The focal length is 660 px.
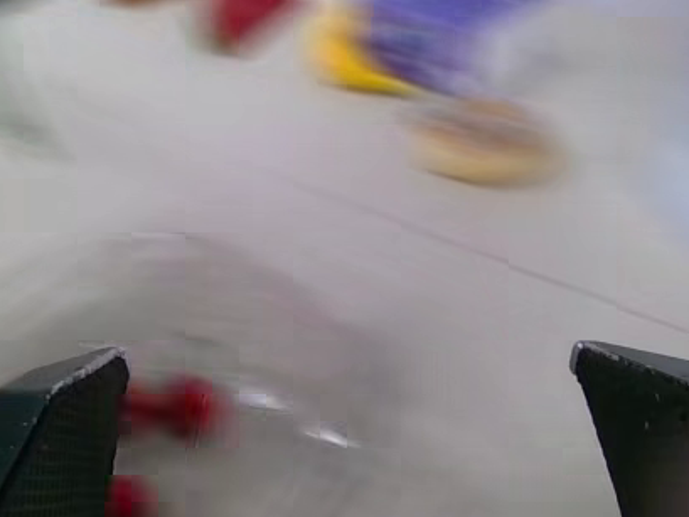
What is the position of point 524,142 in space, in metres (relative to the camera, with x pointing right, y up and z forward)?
(0.119, 0.077, 0.458)

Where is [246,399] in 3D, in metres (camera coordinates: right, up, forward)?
(-0.047, -0.068, 0.312)

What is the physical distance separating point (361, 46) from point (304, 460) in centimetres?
37.6

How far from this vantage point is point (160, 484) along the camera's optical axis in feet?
0.91

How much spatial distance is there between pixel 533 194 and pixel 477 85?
0.481ft

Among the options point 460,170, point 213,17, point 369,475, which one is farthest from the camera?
point 213,17

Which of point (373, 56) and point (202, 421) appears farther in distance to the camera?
point (373, 56)

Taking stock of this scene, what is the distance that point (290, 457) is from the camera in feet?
0.95

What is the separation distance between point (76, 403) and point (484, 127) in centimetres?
40.7

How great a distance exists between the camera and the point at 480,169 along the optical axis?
1.466 feet

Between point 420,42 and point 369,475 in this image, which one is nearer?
point 369,475

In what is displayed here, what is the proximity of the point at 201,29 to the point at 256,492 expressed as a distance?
0.50 metres

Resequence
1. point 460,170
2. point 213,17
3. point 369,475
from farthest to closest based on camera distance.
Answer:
1. point 213,17
2. point 460,170
3. point 369,475

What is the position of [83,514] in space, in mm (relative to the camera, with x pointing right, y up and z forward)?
(-31, -31, 75)

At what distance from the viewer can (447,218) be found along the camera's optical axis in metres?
0.42

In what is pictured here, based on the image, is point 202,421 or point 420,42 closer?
point 202,421

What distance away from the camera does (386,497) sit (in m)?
0.27

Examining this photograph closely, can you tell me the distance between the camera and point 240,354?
0.33 m

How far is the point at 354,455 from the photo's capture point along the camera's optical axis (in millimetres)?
288

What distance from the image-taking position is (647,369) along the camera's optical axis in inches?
3.31

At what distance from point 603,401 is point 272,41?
587mm

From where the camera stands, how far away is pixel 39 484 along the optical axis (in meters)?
0.06

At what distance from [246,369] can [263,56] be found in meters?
0.37
